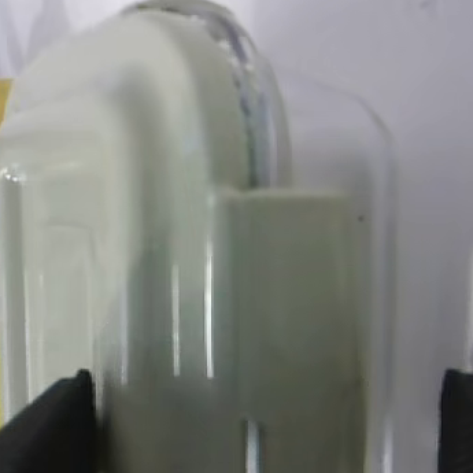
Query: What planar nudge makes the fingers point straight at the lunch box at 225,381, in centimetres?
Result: Correction is 0.6 centimetres to the left and 1.8 centimetres up.
